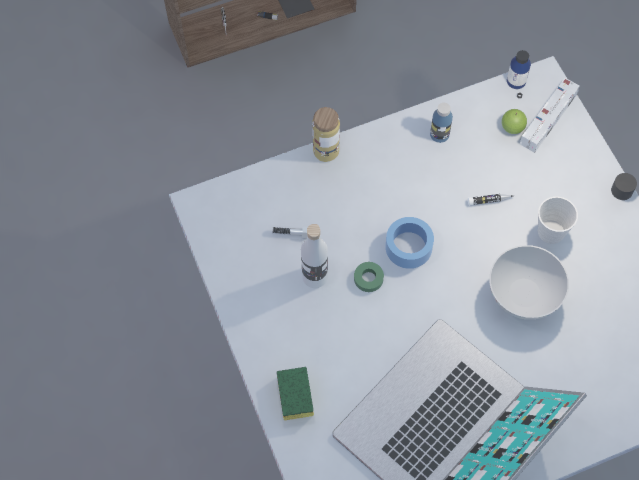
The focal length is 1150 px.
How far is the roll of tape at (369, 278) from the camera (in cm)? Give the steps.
Physical size ≈ 6.8 cm
Edge pixels: (369, 262), (369, 291)
Apparent size = 291 − 262 = 29 px
Depth = focal length × physical size ÷ apparent size = 1150 × 6.8 ÷ 29 = 269.7 cm
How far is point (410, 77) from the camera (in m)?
3.88
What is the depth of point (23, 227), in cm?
363.9
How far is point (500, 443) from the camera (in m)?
2.33
